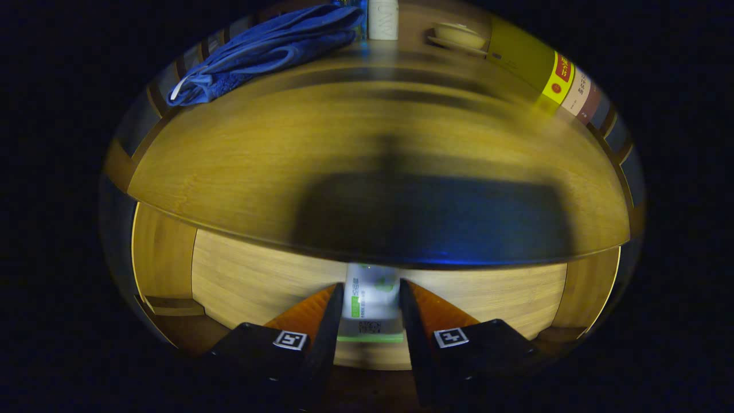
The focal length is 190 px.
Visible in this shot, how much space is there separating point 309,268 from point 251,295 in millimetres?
80

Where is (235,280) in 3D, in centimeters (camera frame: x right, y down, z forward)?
(-14.5, 8.1, 14.9)

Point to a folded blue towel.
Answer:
(264, 51)

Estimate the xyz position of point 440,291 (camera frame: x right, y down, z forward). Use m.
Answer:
(0.059, 0.076, 0.140)

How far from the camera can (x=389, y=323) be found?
0.118 m

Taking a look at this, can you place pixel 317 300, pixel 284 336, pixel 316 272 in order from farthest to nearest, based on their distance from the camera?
pixel 316 272
pixel 317 300
pixel 284 336

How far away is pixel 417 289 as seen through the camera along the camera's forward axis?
125mm

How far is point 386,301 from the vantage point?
12.9 cm

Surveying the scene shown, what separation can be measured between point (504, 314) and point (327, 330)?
17.7 cm

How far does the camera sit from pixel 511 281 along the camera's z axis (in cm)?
13.5

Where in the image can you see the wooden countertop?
(229, 166)

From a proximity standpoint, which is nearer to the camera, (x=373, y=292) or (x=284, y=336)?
(x=284, y=336)

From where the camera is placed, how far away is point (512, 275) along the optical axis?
0.135 meters

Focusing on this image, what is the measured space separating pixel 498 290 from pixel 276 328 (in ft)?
0.609

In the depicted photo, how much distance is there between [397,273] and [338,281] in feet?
0.164

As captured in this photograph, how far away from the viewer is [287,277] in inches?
5.89

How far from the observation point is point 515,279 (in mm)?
135

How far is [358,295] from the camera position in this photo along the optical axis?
0.132m

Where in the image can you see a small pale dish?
[459,35]

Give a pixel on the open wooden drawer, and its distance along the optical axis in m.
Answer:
[252, 275], 0.151 m

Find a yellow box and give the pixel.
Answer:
(533,63)

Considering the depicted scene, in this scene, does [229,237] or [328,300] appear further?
[229,237]

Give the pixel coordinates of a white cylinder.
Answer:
(383, 20)
